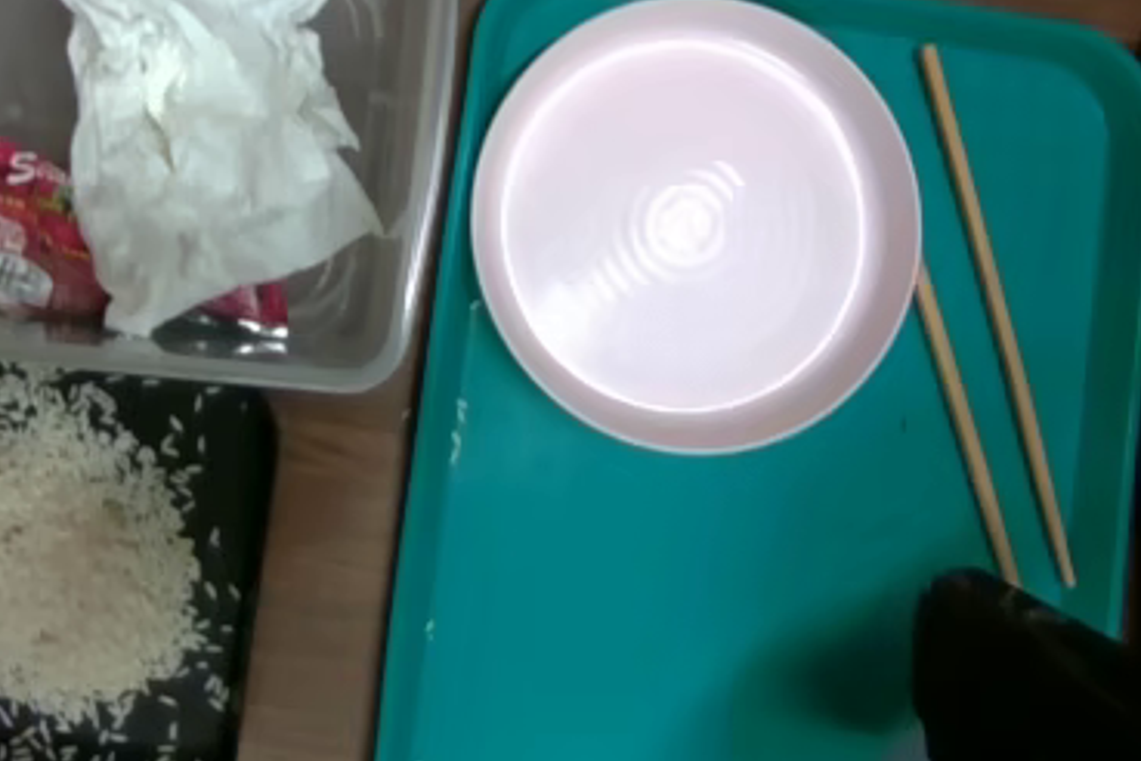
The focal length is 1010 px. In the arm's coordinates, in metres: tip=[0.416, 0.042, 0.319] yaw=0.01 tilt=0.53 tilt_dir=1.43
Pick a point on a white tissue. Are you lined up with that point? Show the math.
White tissue: at (221, 199)
Where the gripper would land: (367, 385)
Gap right in the image ≈ -0.056 m
Gap up in the image ≈ 0.071 m
Image right, in the arm's axes = (cos(yaw), sin(yaw)) = (cos(0.01), sin(0.01)) = (1.000, 0.010)
Image up, in the arm's axes = (-sin(yaw), cos(yaw)) = (-0.010, 1.000)
Move = gap right × image right + gap up × image up = -0.056 × (1.000, 0.010) + 0.071 × (-0.010, 1.000) = (-0.057, 0.070) m
Goal = tip + move = (0.416, 0.042) + (-0.057, 0.070) = (0.359, 0.112) m
Length of the move = √((-0.057)² + 0.070²) = 0.090 m
Lined up (within 0.02 m)? 0.090 ≥ 0.02, so no
